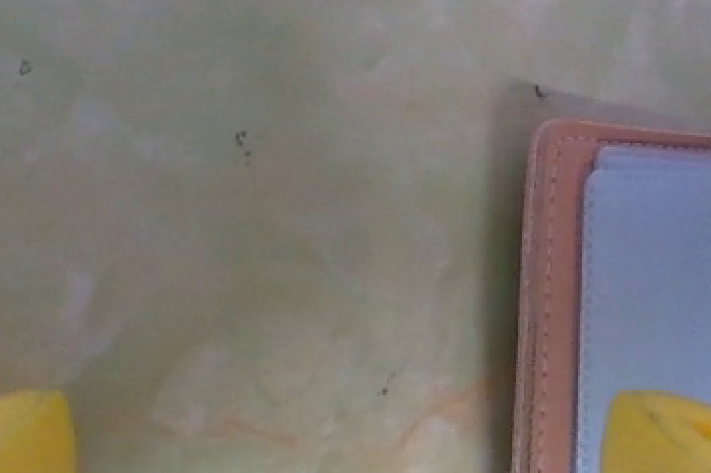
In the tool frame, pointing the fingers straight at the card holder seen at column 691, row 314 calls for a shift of 6.2 centimeters right and 2.3 centimeters down.
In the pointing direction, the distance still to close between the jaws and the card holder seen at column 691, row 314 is 3.8 centimeters.
